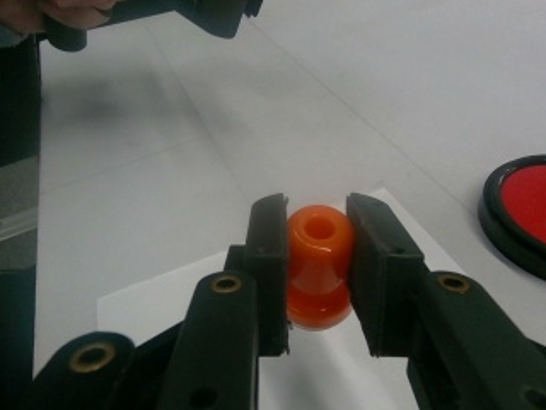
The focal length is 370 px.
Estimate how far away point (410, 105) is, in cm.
24.3
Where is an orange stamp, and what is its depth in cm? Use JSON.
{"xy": [316, 263], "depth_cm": 8.6}
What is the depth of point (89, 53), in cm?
34.4
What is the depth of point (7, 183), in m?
1.332
